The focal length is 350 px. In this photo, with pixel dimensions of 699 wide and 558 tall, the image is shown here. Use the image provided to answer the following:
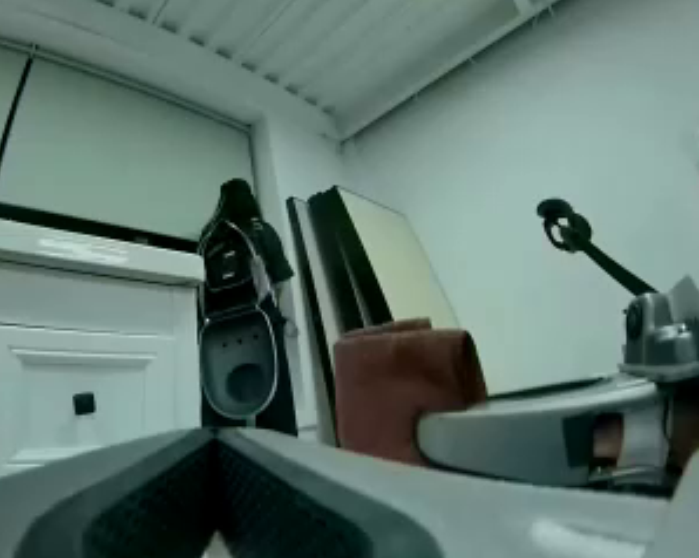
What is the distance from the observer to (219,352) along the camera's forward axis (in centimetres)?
141.8

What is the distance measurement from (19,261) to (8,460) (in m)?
0.284

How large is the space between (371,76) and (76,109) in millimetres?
2365

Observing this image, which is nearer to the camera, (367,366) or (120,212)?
(367,366)

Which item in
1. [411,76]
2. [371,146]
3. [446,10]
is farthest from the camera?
[371,146]

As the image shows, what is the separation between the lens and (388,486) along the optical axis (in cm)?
8.1

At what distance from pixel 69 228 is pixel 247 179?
1.436m

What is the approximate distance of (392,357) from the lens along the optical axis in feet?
0.567

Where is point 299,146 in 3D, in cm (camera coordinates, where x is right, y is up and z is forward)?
(-36.9, 109.2, 281.7)

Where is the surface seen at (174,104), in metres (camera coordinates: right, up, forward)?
(-1.211, 1.322, 2.203)

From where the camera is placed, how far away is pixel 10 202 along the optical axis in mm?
1155

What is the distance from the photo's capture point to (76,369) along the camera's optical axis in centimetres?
39.5

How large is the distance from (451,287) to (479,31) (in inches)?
75.64

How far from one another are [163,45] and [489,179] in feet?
8.267

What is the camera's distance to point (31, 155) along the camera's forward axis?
4.204ft

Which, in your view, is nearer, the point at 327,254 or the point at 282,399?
the point at 282,399

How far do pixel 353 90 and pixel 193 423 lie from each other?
10.300 feet

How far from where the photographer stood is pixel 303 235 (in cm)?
234.3

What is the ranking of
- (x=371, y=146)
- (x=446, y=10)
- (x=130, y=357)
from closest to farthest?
(x=130, y=357), (x=446, y=10), (x=371, y=146)

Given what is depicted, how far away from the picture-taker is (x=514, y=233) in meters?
2.542

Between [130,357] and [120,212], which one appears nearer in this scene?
[130,357]

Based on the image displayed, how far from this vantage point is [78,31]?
1435mm

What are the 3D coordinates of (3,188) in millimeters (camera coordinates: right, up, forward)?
(-1654, 447, 1134)
